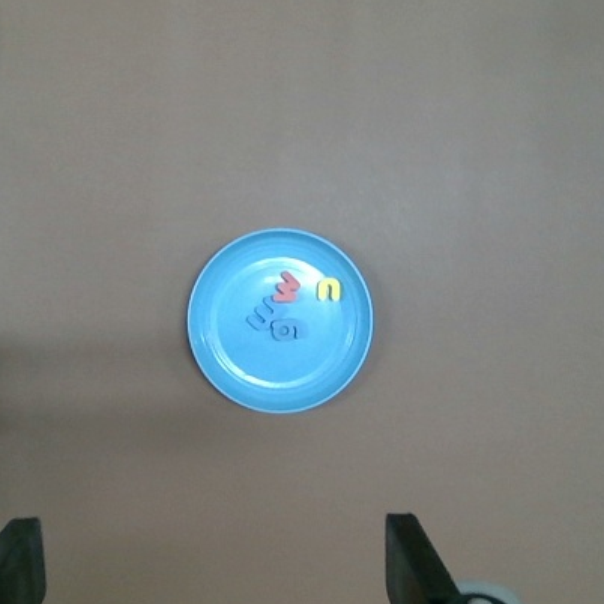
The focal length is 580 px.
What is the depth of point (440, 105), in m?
0.621
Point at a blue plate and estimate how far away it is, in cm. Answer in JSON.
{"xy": [278, 310], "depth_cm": 63.8}
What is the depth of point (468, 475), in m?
0.652
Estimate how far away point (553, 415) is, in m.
0.644
